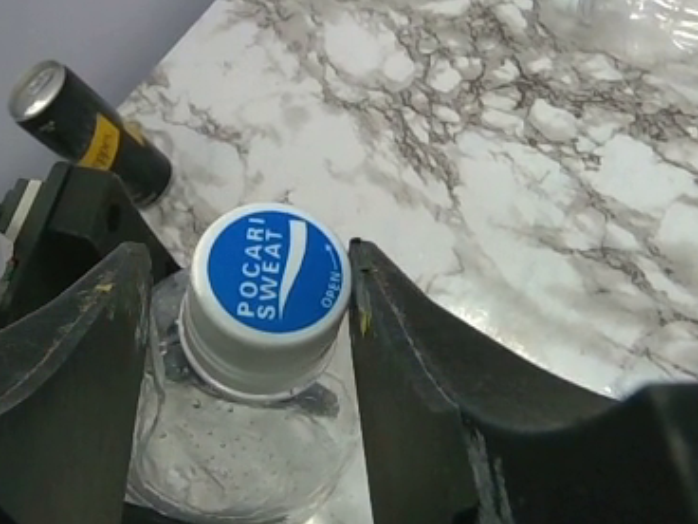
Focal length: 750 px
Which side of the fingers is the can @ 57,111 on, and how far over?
Maybe 15.0 cm to the left.

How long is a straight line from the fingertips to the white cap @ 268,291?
I estimate 2.1 cm.

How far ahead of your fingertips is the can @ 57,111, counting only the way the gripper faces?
Roughly 29.8 cm.

